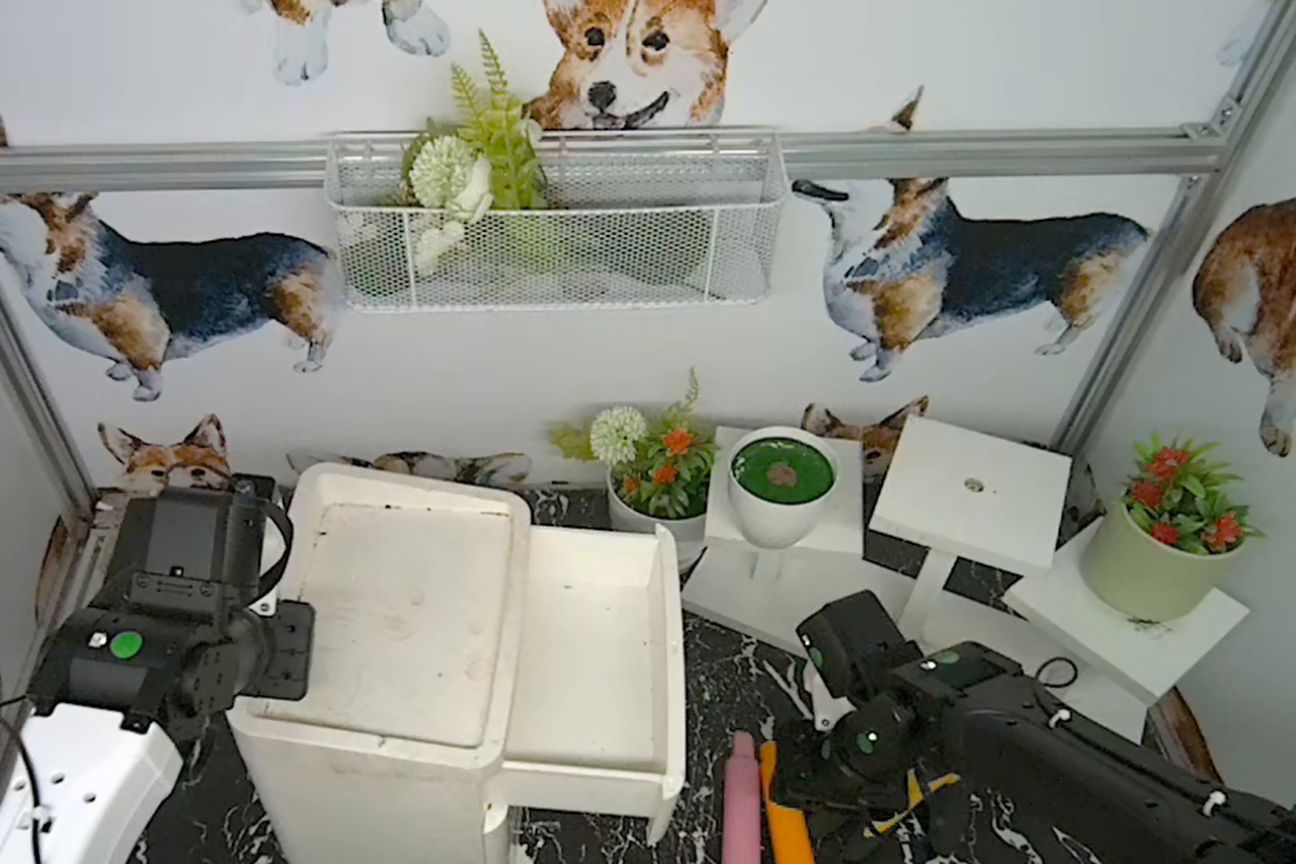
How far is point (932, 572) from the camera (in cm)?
99.5
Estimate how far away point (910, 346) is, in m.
1.14
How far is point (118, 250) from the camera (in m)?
1.02
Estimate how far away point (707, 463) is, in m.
1.02
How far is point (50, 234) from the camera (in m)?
1.00
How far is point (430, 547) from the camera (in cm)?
86.6
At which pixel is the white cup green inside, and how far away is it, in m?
(780, 481), 0.926 m
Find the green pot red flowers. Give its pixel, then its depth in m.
(1152, 558), 0.844 m
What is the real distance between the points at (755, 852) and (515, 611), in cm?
32.2
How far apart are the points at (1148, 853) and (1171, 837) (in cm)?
2.1
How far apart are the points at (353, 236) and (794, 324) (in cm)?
48.9
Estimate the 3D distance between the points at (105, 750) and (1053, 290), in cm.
103.5
